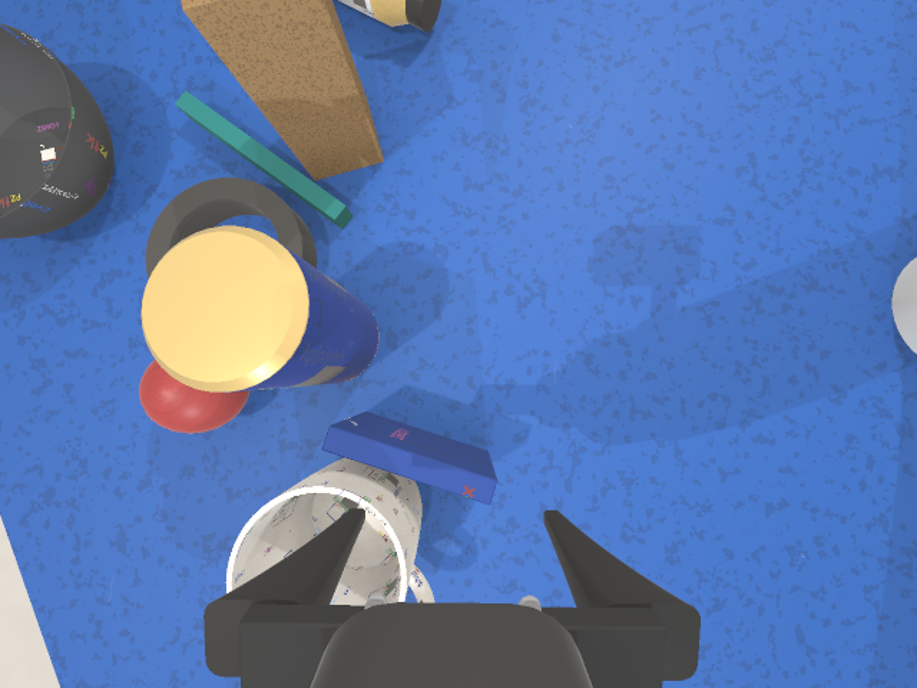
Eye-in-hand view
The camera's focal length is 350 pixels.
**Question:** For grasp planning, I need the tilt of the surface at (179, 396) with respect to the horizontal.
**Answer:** 21°.

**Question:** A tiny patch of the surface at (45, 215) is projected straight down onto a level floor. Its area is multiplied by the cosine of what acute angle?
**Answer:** 78°.

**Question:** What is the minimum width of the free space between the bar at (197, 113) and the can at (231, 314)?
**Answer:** 4.8 centimetres.

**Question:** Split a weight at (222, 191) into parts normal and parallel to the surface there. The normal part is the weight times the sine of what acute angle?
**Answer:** 89°.

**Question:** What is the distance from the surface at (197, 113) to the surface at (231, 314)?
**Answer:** 22.1 centimetres.

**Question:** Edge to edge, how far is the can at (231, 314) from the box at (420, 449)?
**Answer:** 2.5 centimetres.

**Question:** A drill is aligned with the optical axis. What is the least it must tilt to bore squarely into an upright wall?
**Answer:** 85°.

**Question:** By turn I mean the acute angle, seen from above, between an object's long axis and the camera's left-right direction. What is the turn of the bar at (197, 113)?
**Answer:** 36°.

